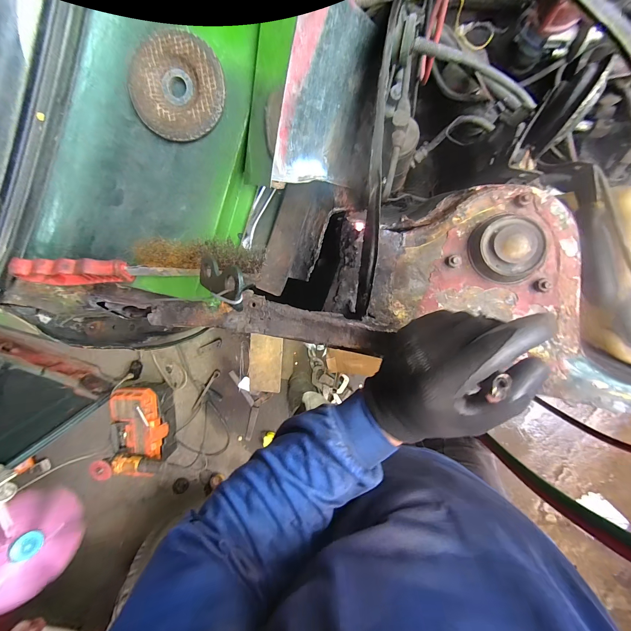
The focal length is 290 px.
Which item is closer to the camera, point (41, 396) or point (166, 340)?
point (166, 340)

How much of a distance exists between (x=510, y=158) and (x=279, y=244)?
29.8 cm

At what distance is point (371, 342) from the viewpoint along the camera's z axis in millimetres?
322

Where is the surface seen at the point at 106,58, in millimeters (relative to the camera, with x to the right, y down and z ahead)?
(-179, -220, 246)

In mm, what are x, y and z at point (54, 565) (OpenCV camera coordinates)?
(-840, 806, 925)

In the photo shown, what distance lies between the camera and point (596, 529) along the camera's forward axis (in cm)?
32.4

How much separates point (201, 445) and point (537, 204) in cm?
155.2

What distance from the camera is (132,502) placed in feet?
5.042

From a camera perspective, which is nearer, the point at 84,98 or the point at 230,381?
the point at 84,98

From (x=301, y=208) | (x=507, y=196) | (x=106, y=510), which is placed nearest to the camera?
(x=507, y=196)

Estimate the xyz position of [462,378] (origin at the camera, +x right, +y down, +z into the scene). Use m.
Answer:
(0.104, 0.045, 0.203)

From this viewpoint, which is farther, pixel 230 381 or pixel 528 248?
pixel 230 381

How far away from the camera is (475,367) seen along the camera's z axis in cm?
19.9

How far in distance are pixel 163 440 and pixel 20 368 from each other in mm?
751

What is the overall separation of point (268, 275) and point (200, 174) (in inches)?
6.66

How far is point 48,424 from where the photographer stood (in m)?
1.257

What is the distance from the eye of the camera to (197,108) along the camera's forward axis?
0.251m

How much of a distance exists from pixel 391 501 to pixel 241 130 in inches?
15.28

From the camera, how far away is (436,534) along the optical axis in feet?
0.838

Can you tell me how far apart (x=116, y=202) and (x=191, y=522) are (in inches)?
12.31

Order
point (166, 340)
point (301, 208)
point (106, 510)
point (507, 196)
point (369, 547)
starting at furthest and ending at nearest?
point (106, 510) > point (166, 340) > point (301, 208) > point (507, 196) > point (369, 547)

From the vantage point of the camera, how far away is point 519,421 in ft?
4.185

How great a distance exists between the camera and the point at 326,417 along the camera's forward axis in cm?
28.8
